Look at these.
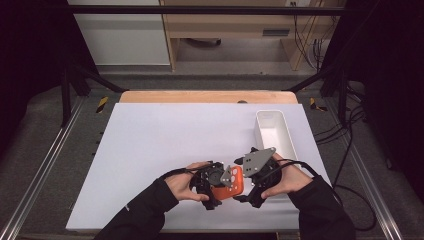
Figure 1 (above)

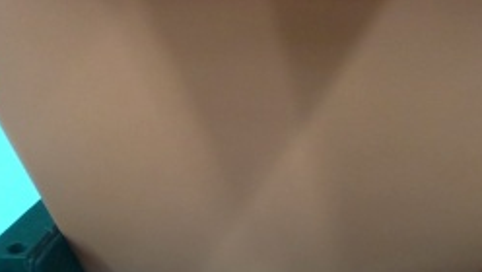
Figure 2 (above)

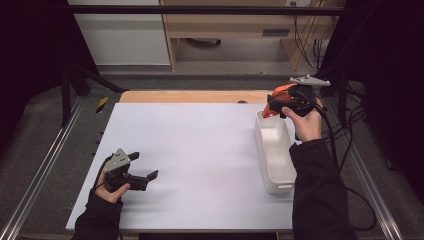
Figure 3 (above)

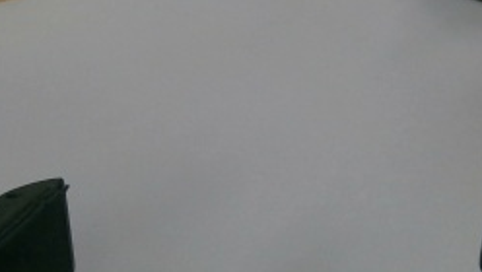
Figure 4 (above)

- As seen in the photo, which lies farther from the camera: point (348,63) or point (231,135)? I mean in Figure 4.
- Point (348,63).
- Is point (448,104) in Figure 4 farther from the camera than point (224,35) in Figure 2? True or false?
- True.
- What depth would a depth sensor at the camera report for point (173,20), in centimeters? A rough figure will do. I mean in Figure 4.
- 33 cm.
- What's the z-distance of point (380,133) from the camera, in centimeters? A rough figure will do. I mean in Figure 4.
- 24 cm.
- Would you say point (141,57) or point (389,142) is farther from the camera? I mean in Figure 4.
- Point (141,57).
